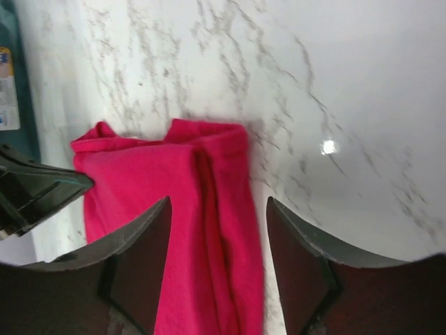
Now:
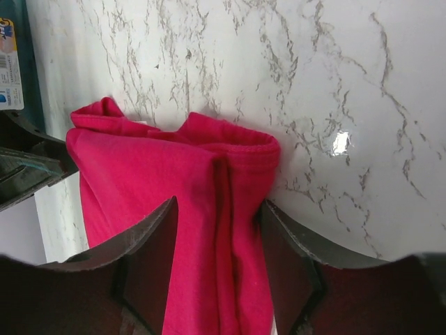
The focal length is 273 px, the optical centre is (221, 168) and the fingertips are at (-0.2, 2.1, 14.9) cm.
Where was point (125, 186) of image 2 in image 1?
[122, 193]
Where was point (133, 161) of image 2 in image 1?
[127, 170]
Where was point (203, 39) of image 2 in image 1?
[177, 60]
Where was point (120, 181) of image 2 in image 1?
[117, 190]
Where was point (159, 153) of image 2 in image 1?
[149, 157]
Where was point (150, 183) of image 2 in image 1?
[142, 186]
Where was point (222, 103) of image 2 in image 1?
[195, 112]
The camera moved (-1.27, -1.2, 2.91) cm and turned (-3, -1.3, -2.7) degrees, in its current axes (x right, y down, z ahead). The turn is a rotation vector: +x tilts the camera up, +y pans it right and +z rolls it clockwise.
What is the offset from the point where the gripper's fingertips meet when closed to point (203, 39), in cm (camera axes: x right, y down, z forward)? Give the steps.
Match in image 1: (177, 60)
Lens distortion: small
Without the rotation = (177, 60) rotated by (3, 1.3, 2.7) degrees = (188, 42)
Disparity in x = 188 − 203 = -15 px
Pixels from centre = 188 − 221 = -33 px
Depth = (focal length × move right − pixels from centre × move ahead) / disparity = (273 × (-1.27) − (-33) × 2.91) / (-15) = (-346.71 − (-96.03)) / (-15) = -250.68 / (-15) = 16.7 cm
Right of the camera = (x − centre x) × depth / focal length = (203 − 221) × 16.7 / 273 = -1.1 cm
Down from the camera = (y − centre y) × depth / focal length = (39 − 168) × 16.7 / 273 = -7.9 cm
Offset = (right, down, depth) − fingertips = (-1.1, -7.9, 16.7) − (-0.2, 2.1, 14.9) = (-0.9, -10.0, 1.8) cm
Would closing now pinch that exact spot? no
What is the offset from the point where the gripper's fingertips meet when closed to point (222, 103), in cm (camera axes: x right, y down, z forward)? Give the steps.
Match in image 1: (195, 112)
Lens distortion: small
Without the rotation = (195, 112) rotated by (3, 1.3, 2.7) degrees = (204, 96)
Disparity in x = 204 − 222 = -18 px
Pixels from centre = 204 − 221 = -17 px
Depth = (focal length × move right − pixels from centre × move ahead) / disparity = (273 × (-1.27) − (-17) × 2.91) / (-18) = (-346.71 − (-49.47)) / (-18) = -297.24 / (-18) = 16.5 cm
Right of the camera = (x − centre x) × depth / focal length = (222 − 221) × 16.5 / 273 = 0.1 cm
Down from the camera = (y − centre y) × depth / focal length = (103 − 168) × 16.5 / 273 = -3.9 cm
Offset = (right, down, depth) − fingertips = (0.1, -3.9, 16.5) − (-0.2, 2.1, 14.9) = (0.3, -6.0, 1.6) cm
Would closing now pinch that exact spot? no
